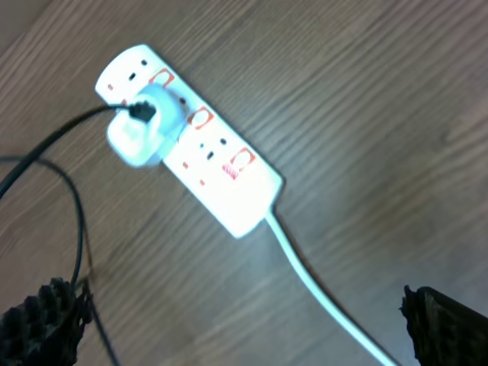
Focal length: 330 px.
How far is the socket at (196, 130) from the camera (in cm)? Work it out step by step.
Real size ~ 6.6 cm
Edges: (164, 163), (215, 112)
Apparent size = sqrt((215 - 164)**2 + (163 - 112)**2) = 72 px
Depth = focal length * real size / apparent size = 330 * 6.6 / 72 = 30.2 cm
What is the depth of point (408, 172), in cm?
28.6
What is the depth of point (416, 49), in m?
0.285
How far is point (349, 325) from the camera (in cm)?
29.0
